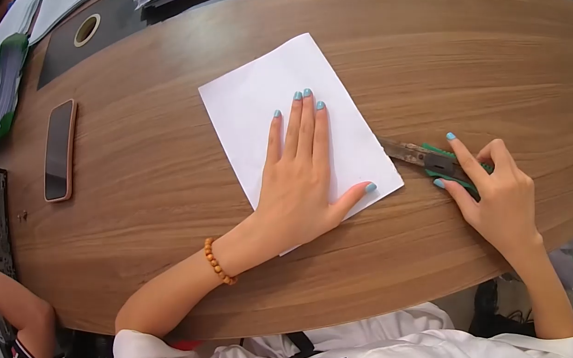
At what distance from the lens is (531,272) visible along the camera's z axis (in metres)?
0.199

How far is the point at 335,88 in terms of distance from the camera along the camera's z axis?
0.976 ft

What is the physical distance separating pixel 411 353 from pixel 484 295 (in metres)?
0.961

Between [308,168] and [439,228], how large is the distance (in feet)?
0.504

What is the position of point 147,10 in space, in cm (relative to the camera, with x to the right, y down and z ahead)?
(-24.0, -25.8, 36.0)

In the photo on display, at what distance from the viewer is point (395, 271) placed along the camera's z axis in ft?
0.892

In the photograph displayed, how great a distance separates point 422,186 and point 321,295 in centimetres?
15.8

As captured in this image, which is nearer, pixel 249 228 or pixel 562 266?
pixel 249 228

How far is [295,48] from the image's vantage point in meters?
0.312

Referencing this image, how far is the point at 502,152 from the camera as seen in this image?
0.215 metres

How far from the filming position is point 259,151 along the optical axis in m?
0.304

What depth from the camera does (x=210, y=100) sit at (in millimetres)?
320

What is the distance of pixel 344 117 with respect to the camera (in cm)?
29.2

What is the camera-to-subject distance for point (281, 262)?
29.0cm

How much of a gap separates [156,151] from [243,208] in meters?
0.134

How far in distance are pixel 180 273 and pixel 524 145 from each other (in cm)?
41.5

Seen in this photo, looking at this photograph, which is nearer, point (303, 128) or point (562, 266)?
point (303, 128)

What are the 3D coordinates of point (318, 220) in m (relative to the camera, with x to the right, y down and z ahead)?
(0.029, 0.039, 0.266)

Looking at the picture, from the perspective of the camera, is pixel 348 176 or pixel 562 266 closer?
pixel 348 176

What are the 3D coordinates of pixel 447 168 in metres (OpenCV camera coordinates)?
(0.161, -0.010, 0.254)

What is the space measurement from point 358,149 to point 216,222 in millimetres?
172
